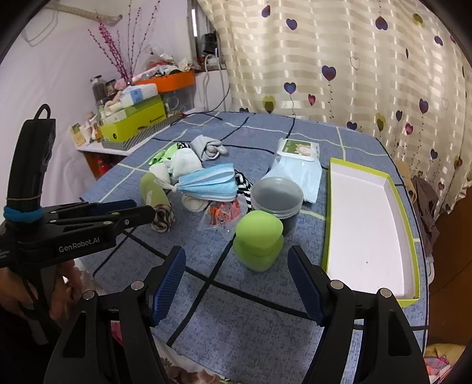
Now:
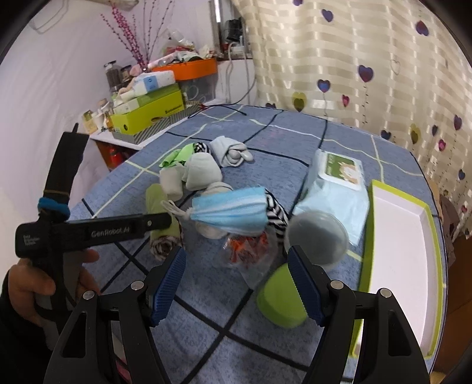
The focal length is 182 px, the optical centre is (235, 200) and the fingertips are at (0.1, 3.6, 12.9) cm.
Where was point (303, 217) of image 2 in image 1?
[264, 182]
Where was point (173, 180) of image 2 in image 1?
[161, 172]
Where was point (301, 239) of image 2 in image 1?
[263, 197]
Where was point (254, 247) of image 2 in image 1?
[229, 210]
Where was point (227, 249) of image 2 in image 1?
[208, 215]
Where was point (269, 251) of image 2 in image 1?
[241, 212]
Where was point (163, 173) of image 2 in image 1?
[153, 168]
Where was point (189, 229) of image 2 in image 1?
[177, 207]
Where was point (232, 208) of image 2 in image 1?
[209, 179]
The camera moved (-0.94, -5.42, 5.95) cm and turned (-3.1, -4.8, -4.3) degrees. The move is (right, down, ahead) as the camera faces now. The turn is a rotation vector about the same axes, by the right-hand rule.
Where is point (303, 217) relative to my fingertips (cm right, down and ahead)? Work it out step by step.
Match in image 1: (264, 182)
Lens distortion: small
Corrected for the turn = (264, 182) rotated by (3.1, 4.8, 4.3) degrees = (282, 174)
Parallax in y = 174 - 217 = -43 px
Pixels from centre = 174 - 200 = -26 px
Depth = (focal length * move down - pixels from centre * move ahead) / parallax = (182 * (-5.42) - (-26) * 5.95) / (-43) = (-986.44 - (-154.7)) / (-43) = -831.74 / (-43) = 19.3 cm
Right of the camera ≈ 7.6 cm
Down from the camera ≈ 1.9 cm
From the fingertips = (right, down, depth) - fingertips = (7.6, 1.9, 19.3) - (0.1, 3.6, 12.9) = (7.5, -1.7, 6.4) cm
Would closing now pinch that exact spot? no
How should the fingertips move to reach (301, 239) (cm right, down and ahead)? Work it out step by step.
Match in image 1: (263, 197)
Lens distortion: too large to triangulate
Estimated depth ≈ 17.0 cm
Right of the camera ≈ 6.6 cm
Down from the camera ≈ 3.9 cm
From the fingertips = (right, down, depth) - fingertips = (6.6, 3.9, 17.0) - (0.1, 3.6, 12.9) = (6.5, 0.3, 4.1) cm
Would closing now pinch that exact spot? no
